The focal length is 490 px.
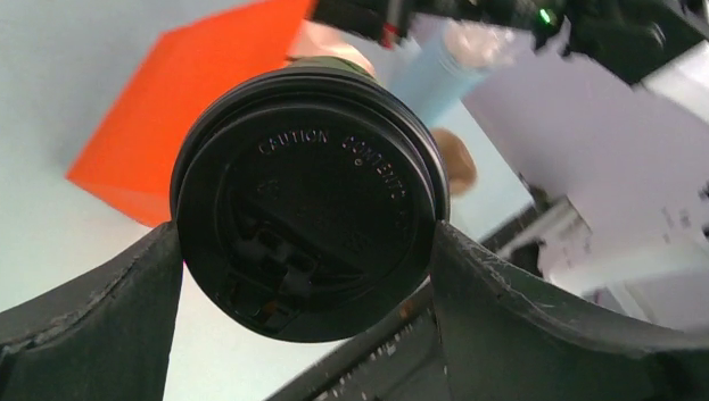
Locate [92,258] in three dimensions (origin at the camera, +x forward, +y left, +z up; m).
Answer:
(0.536, 0.299, -0.066)

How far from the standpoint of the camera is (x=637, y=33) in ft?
1.075

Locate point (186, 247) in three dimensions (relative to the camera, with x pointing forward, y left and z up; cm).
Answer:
(14.3, 5.0, -1.4)

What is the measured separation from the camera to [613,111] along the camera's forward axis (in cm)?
83.1

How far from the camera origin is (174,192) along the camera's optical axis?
14.1 centimetres

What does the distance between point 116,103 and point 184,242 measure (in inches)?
21.39

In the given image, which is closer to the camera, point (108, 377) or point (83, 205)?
point (108, 377)

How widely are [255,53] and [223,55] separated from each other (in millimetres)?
59

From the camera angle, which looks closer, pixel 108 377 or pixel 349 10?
pixel 108 377

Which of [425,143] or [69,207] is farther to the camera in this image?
[69,207]

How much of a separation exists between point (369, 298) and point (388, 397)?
0.529 meters

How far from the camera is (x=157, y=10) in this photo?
2.332ft

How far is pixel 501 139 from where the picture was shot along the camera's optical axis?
0.999m

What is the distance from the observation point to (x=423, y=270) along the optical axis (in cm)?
14.7

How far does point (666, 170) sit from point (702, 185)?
51 mm

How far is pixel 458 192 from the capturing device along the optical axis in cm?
74.6

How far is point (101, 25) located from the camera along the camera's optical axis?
0.658m

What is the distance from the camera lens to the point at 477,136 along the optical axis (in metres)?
0.918

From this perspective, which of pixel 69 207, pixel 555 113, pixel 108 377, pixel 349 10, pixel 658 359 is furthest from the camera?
pixel 555 113

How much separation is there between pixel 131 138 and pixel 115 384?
48.5cm

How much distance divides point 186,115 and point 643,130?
71.3 centimetres

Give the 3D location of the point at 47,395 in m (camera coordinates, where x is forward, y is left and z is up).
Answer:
(0.068, 0.044, -0.028)

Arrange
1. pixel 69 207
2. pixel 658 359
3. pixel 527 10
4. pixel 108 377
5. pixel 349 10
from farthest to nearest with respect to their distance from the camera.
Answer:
pixel 69 207
pixel 349 10
pixel 527 10
pixel 108 377
pixel 658 359
